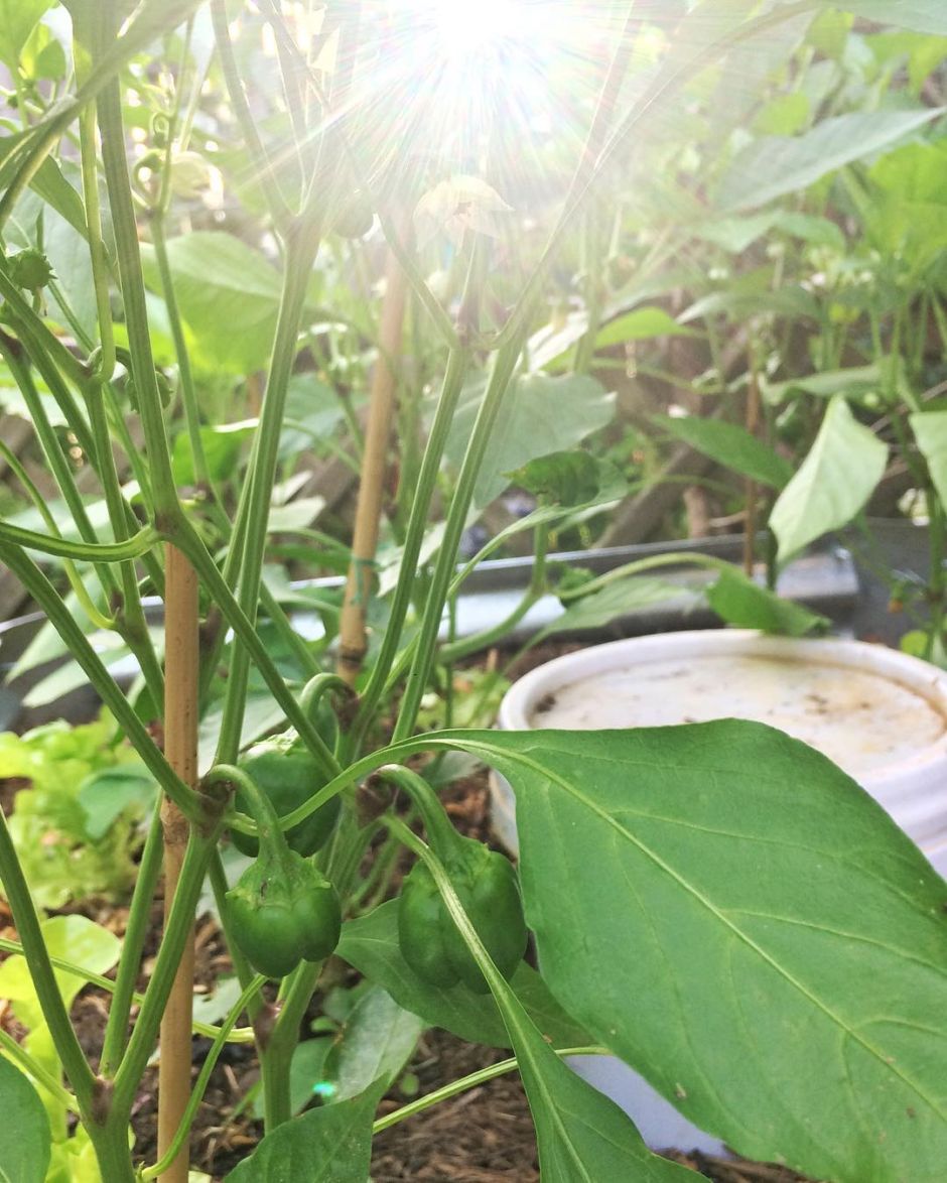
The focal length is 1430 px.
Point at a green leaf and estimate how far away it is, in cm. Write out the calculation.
Pixel: (562, 1093)
Edges: (431, 869), (624, 1178)
Size in the image = √((624 − 431)² + (1178 − 869)²) = 364 px
Actual size ≈ 10.9 cm
Depth = focal length × actual size / size in the image = 1430 × 10.9 / 364 = 42.8 cm
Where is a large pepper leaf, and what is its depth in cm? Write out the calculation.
Pixel: (454, 1001)
Edges: (341, 942), (584, 1044)
Size in the image = √((584 − 341)² + (1044 − 942)²) = 264 px
Actual size ≈ 9.4 cm
Depth = focal length × actual size / size in the image = 1430 × 9.4 / 264 = 50.9 cm
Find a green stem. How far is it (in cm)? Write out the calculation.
Pixel: (265, 468)
Edges: (223, 761), (307, 217)
Size in the image = √((307 − 223)² + (761 − 217)²) = 550 px
Actual size ≈ 18.0 cm
Depth = focal length × actual size / size in the image = 1430 × 18.0 / 550 = 46.8 cm
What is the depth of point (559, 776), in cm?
43.6
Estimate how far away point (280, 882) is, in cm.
43.3
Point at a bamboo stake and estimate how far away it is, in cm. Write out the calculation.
Pixel: (372, 477)
Edges: (350, 682), (393, 253)
Size in the image = √((393 − 350)² + (682 − 253)²) = 431 px
Actual size ≈ 24.1 cm
Depth = focal length × actual size / size in the image = 1430 × 24.1 / 431 = 80.0 cm
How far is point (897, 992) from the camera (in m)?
0.392
